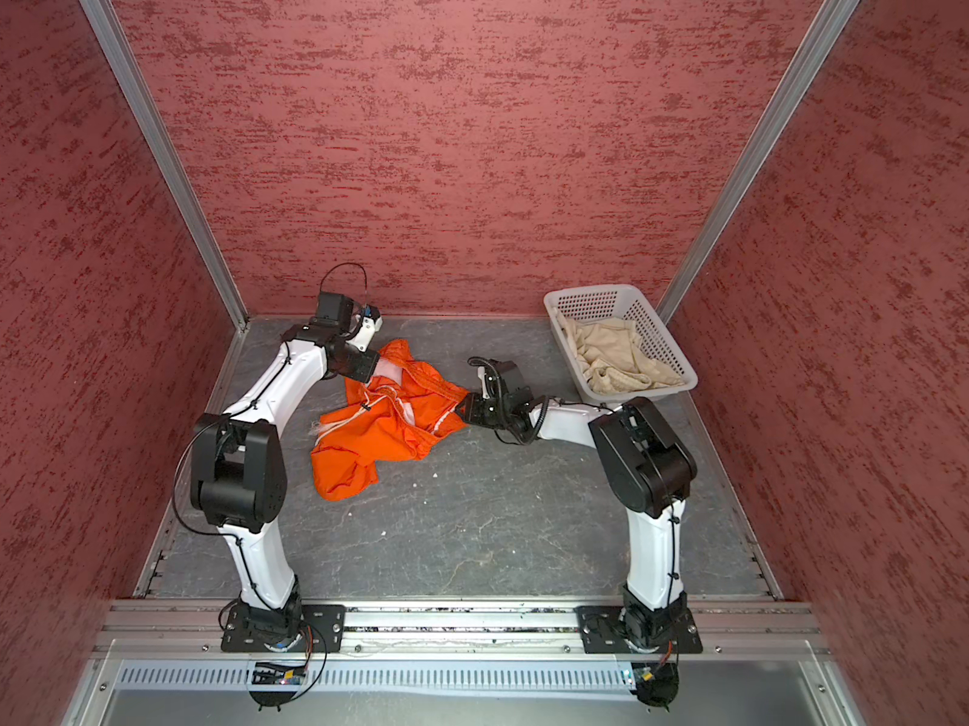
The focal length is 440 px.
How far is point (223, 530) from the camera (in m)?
0.541
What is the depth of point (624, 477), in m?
0.563
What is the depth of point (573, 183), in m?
0.956
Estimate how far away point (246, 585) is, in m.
0.606
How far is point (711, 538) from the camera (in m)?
0.863
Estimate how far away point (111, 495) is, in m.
0.766
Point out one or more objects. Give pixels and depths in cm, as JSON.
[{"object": "beige shorts", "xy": [608, 353], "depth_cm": 110.9}, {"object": "aluminium front rail", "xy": [371, 625], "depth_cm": 76.6}, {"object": "white plastic laundry basket", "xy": [616, 347], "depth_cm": 111.2}, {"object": "white slotted cable duct", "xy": [132, 676], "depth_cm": 71.1}]
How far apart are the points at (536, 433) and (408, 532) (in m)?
0.331
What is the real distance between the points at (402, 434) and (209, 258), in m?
0.644
